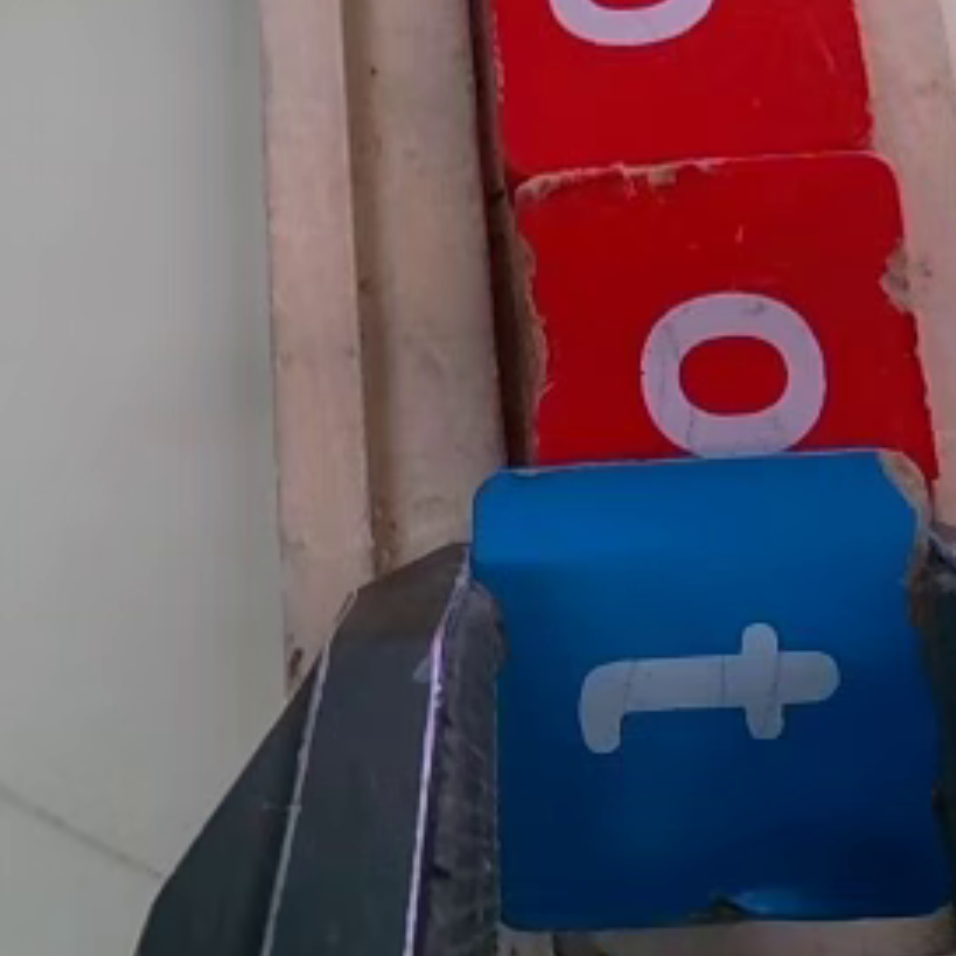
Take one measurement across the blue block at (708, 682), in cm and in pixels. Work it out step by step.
Real size ≈ 3.1 cm
Opposite edges: (693, 463), (724, 914)
Size in pixels = sqrt((724 - 693)^2 + (914 - 463)^2) = 452 px
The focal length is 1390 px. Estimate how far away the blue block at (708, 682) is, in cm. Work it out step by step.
Distance = focal length * real size / size in pixels = 1390 * 3.1 / 452 = 9.5 cm
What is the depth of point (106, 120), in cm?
12.4
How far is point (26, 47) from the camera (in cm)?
12.6
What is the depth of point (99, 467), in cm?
11.5
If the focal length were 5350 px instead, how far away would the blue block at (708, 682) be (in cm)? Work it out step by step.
Distance = focal length * real size / size in pixels = 5350 * 3.1 / 452 = 36.7 cm
